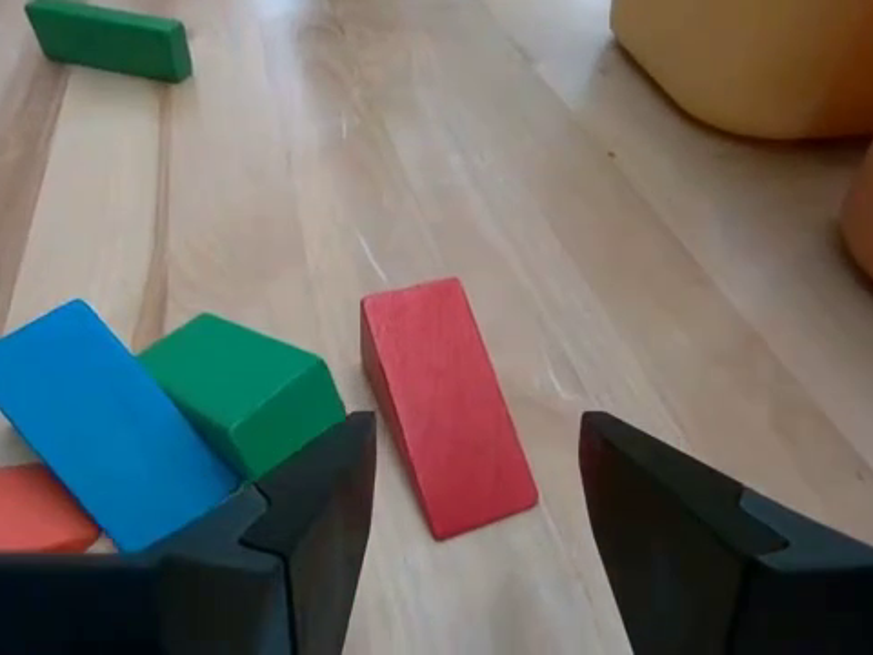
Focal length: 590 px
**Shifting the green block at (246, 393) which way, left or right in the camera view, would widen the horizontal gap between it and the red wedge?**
left

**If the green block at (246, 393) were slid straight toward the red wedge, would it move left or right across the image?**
right

